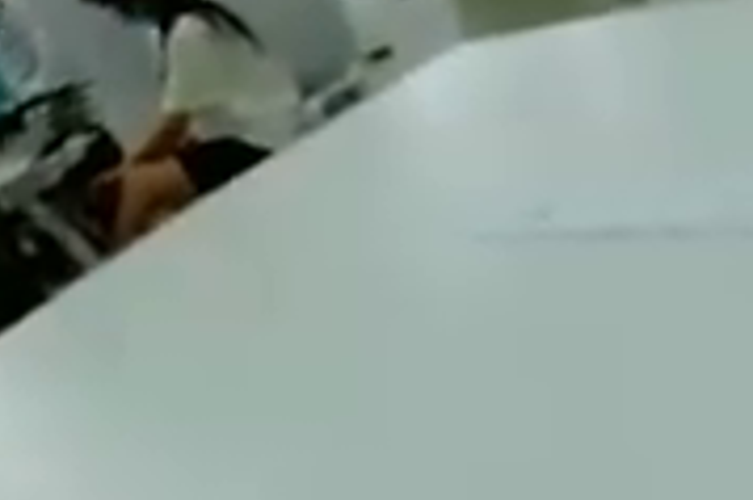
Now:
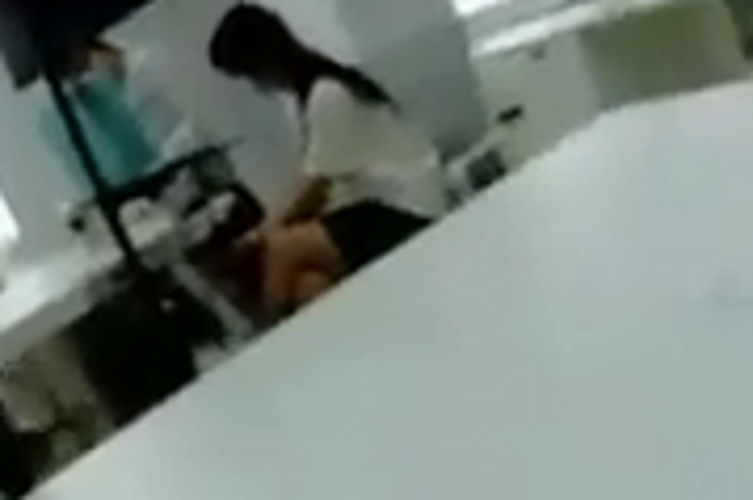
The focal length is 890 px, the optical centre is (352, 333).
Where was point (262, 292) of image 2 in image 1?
[115, 229]
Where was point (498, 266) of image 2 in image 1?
[318, 201]
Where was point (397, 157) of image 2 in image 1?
[256, 93]
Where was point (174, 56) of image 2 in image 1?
out of view
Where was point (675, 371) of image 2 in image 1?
[470, 306]
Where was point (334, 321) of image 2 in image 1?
[156, 259]
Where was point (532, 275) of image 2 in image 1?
[349, 209]
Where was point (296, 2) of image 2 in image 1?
out of view
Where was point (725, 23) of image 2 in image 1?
out of view
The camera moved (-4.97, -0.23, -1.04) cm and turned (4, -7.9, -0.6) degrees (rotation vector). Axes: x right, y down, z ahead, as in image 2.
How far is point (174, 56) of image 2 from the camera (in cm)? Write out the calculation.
Match in image 1: out of view, so can't triangulate
Estimated depth ≈ 454.8 cm
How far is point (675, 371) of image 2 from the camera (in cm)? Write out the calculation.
Match in image 1: (470, 306)
Lens distortion: too large to triangulate
Estimated depth ≈ 45.6 cm
